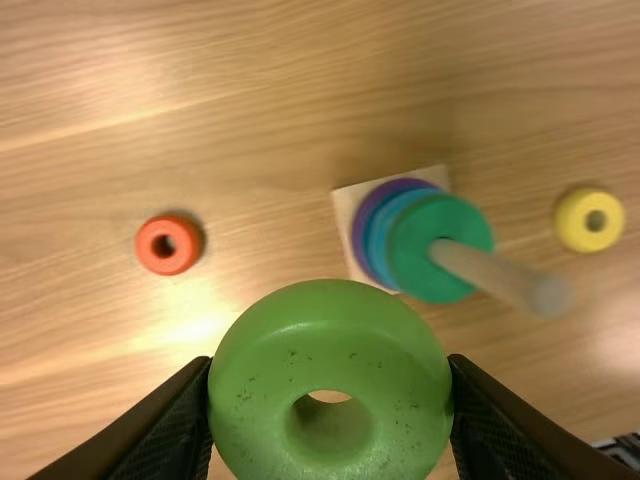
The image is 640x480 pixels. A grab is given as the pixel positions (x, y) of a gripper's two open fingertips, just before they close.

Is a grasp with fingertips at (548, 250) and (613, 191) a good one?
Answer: Yes

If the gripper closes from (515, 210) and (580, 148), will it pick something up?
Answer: No

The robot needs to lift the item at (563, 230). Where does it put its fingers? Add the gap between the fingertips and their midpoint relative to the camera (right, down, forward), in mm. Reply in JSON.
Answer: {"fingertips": [[574, 263], [588, 176]], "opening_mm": 69, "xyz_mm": [202, -14, 304]}

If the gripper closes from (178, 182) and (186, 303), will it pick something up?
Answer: Yes

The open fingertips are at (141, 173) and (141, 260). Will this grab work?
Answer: No

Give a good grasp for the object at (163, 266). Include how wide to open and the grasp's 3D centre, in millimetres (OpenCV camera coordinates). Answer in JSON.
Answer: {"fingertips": [[152, 202], [190, 283]], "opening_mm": 65, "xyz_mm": [-110, 4, 284]}

